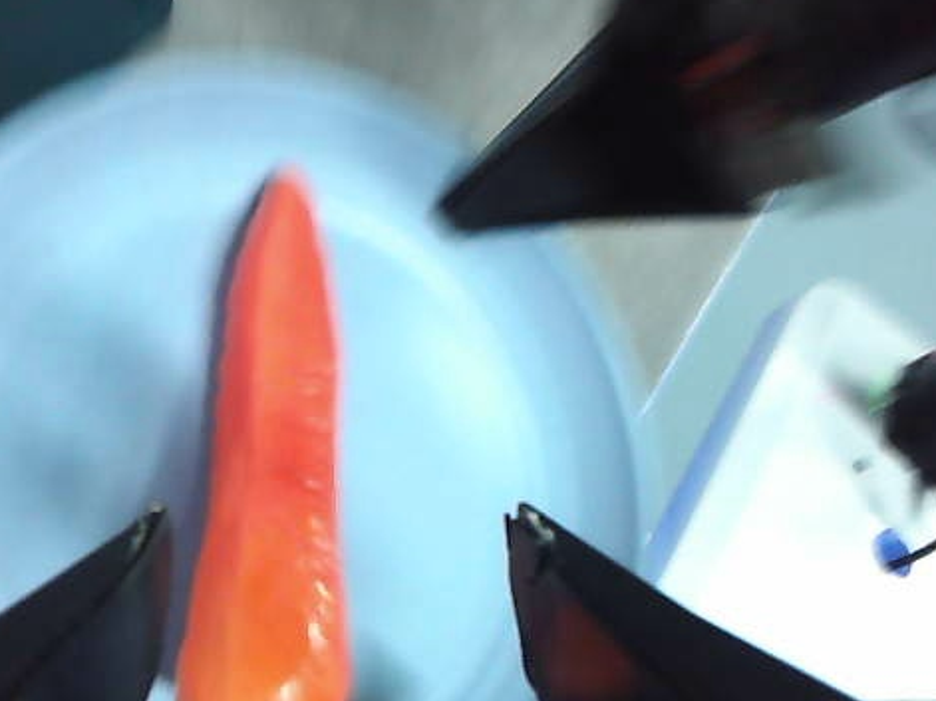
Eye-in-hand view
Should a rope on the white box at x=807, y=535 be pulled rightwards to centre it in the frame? No
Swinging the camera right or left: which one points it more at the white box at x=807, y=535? Right
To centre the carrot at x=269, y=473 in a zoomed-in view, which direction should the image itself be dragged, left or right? Right
